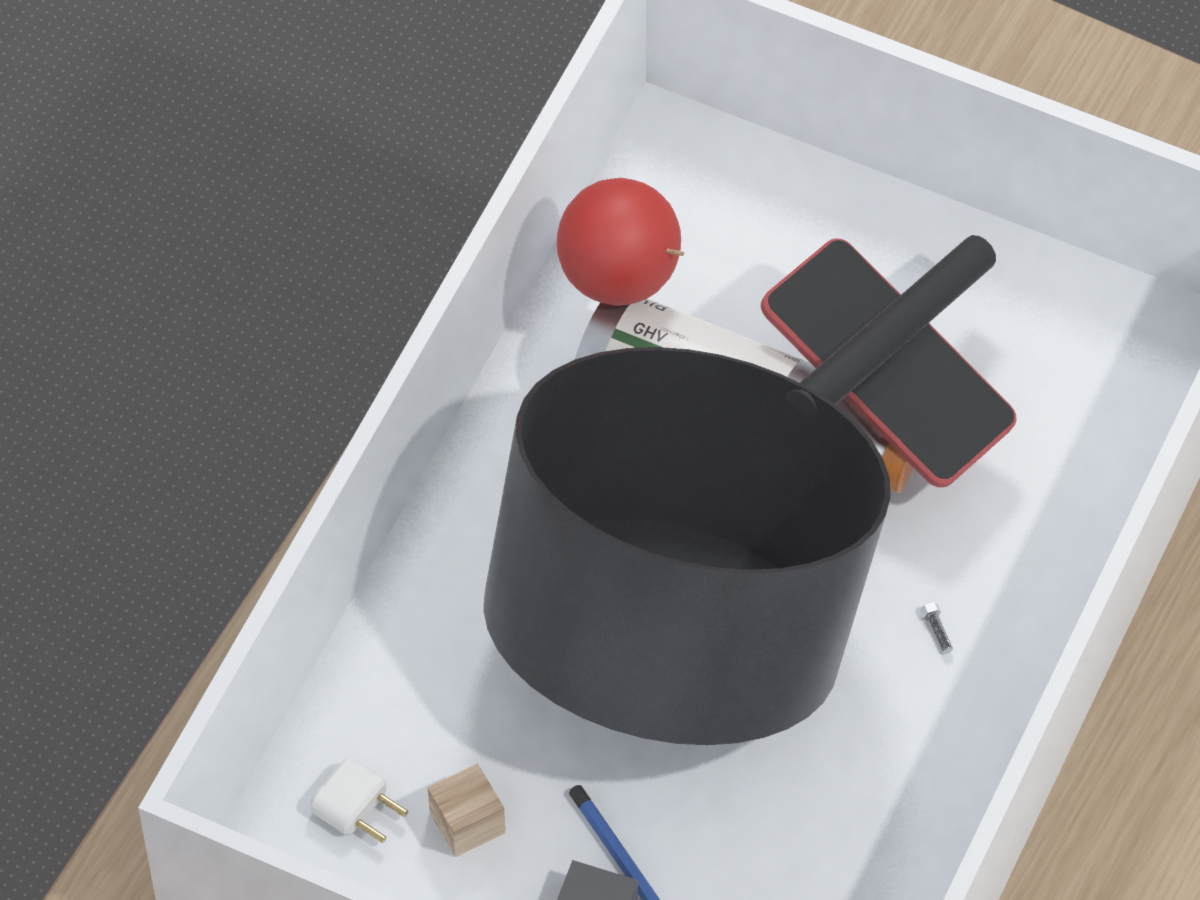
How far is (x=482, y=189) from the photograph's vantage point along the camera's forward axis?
397.7 cm

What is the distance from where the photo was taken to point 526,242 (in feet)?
9.20

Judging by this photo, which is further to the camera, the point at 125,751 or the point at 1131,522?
the point at 125,751

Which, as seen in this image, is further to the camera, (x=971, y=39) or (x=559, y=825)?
(x=971, y=39)

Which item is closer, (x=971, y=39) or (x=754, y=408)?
(x=754, y=408)

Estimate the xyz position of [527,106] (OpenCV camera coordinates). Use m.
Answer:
(-0.058, -0.275, 4.018)

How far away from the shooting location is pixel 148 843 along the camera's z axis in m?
2.58

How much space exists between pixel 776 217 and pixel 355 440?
338 mm

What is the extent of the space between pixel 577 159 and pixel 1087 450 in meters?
0.33

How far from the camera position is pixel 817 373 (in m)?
2.70

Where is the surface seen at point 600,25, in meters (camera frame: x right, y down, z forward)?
(0.000, -0.237, 2.796)

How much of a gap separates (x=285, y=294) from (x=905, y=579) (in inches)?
49.85

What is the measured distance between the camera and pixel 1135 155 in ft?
9.05

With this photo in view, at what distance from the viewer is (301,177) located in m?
3.98

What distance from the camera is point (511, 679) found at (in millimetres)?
2717

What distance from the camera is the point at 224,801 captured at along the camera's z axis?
8.719 feet

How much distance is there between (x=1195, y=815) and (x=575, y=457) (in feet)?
1.26

